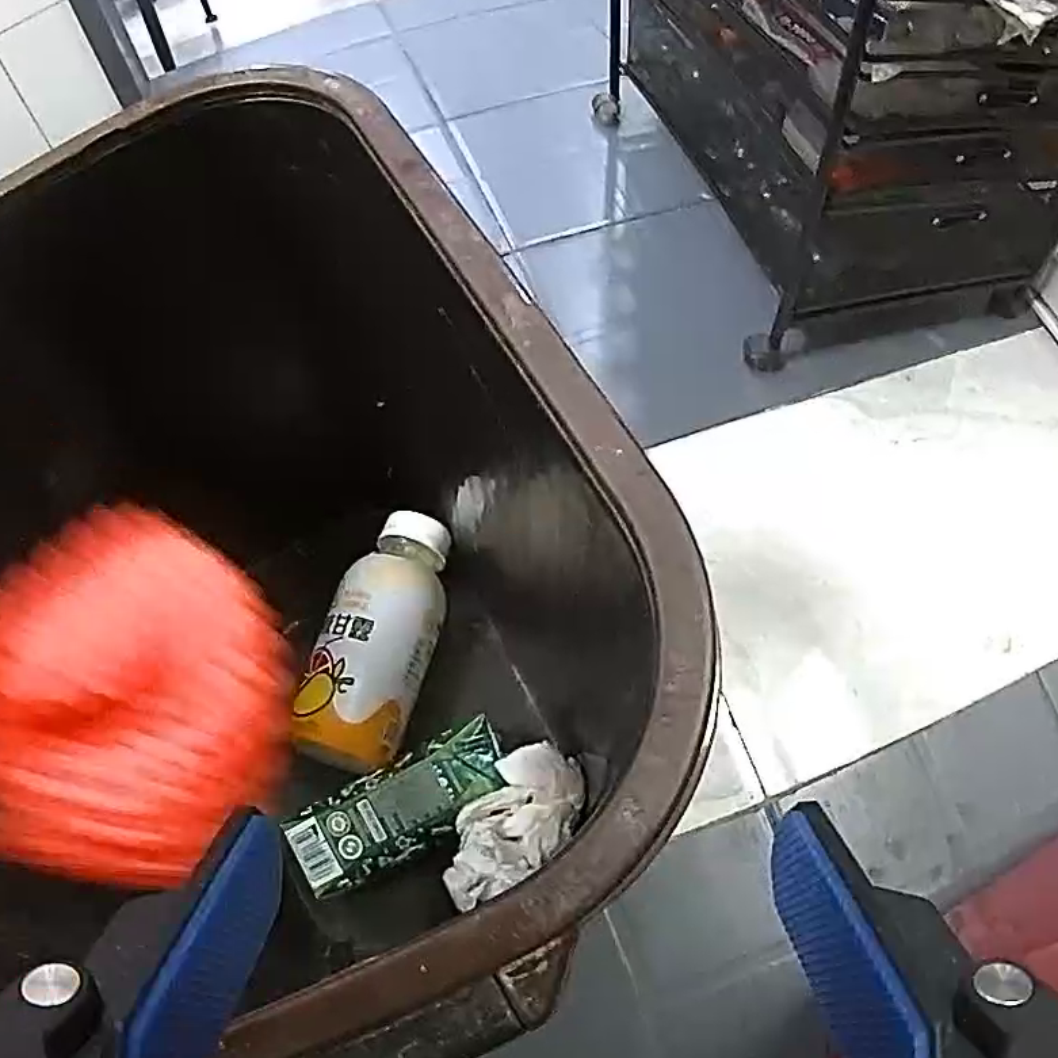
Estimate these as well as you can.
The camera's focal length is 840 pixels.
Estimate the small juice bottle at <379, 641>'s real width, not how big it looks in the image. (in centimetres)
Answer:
6 centimetres
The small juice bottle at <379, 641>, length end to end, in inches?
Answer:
6 inches
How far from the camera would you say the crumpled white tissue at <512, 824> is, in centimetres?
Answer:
40 centimetres
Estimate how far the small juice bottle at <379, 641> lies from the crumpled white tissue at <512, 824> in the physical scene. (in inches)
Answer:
5 inches
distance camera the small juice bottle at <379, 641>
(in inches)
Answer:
17 inches
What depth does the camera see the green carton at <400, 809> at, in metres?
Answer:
0.40 metres
